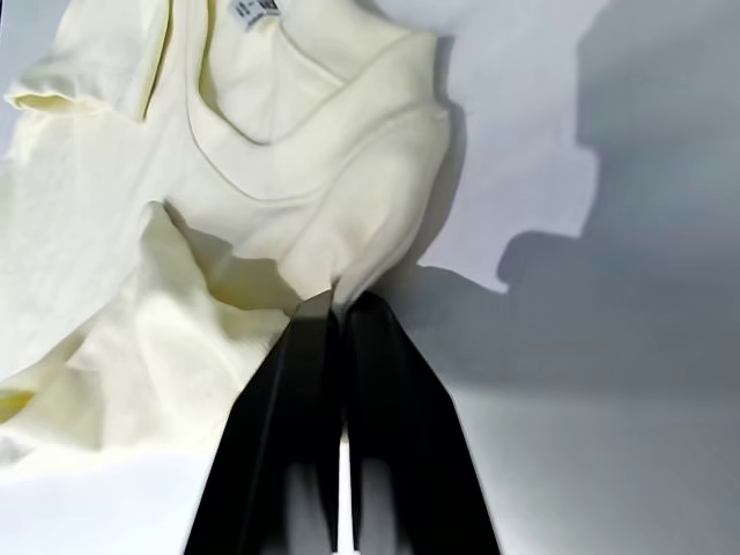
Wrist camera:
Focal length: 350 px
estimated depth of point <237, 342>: 10.0 cm
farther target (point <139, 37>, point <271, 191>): point <139, 37>
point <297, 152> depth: 11.7 cm
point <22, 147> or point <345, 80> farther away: point <22, 147>
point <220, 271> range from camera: 13.0 cm
